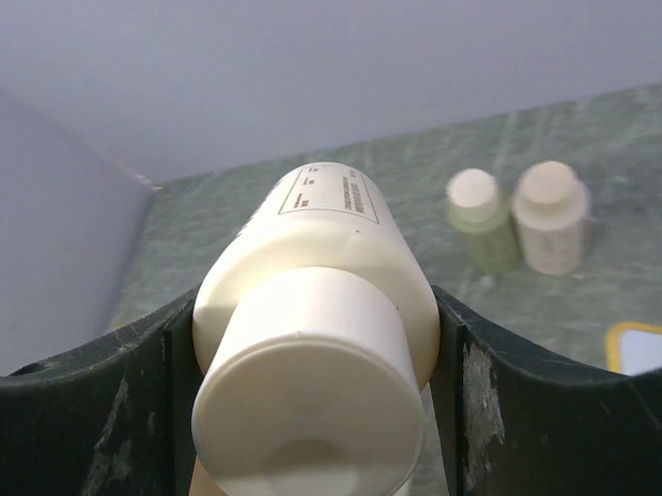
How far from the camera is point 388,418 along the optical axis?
8.2cm

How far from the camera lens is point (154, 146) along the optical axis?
2.860ft

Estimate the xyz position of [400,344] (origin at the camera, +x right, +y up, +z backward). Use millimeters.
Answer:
(15, -21, -92)

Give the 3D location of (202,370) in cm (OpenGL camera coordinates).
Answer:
(-3.7, -3.5, -12.1)

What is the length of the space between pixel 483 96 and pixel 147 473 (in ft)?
2.116

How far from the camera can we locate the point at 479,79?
588 mm

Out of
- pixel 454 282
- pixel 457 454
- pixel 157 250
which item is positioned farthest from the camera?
pixel 157 250

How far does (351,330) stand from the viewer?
82 mm

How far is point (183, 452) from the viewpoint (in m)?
0.115

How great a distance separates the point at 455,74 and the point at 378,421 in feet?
1.967

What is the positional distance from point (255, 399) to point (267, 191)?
750 millimetres

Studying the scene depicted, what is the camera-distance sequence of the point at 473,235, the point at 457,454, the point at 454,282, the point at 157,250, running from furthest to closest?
the point at 157,250 → the point at 454,282 → the point at 473,235 → the point at 457,454

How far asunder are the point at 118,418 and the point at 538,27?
23.36 inches

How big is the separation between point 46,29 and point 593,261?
2.683 feet

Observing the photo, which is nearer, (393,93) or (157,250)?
(393,93)

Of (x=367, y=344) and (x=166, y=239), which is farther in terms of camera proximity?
(x=166, y=239)

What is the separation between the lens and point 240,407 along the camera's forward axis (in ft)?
0.267

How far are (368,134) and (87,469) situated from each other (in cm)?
71.0

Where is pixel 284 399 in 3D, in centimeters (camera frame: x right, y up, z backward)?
(-0.9, -2.9, -8.1)

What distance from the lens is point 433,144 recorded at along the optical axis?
2.205 feet

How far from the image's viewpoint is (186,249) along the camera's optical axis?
849 mm

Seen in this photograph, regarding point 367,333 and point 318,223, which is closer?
point 367,333

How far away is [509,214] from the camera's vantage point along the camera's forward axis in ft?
1.447
